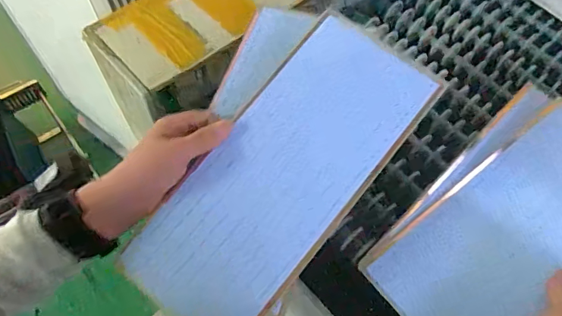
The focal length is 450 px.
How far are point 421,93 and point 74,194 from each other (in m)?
0.356

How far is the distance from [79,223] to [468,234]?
0.400 metres

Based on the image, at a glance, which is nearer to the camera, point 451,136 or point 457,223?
point 457,223

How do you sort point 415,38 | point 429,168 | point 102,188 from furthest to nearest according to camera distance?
point 415,38 → point 429,168 → point 102,188

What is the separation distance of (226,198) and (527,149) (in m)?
0.359

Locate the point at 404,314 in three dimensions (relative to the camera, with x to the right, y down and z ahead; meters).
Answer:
(0.124, 0.158, 0.439)

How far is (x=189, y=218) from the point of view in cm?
45.4

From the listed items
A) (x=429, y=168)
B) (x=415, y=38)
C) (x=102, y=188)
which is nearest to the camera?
(x=102, y=188)

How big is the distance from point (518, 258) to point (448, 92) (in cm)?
27.5

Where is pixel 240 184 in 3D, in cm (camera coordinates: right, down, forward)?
(-4.1, 2.8, 46.2)

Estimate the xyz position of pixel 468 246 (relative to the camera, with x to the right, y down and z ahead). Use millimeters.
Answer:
(200, 95, 466)

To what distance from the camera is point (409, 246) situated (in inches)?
18.41

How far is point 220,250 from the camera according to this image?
0.442 meters

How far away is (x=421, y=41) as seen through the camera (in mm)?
699

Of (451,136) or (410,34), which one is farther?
(410,34)

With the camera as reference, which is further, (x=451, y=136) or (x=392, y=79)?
(x=451, y=136)

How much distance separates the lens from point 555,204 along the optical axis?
486 millimetres

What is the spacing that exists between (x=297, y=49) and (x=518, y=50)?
1.355ft

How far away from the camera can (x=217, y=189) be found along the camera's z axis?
46.2 centimetres

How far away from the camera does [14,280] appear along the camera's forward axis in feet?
1.382

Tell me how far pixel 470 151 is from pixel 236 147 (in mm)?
275

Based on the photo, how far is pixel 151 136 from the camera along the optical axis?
0.460 meters

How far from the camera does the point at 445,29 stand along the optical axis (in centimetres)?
71.0
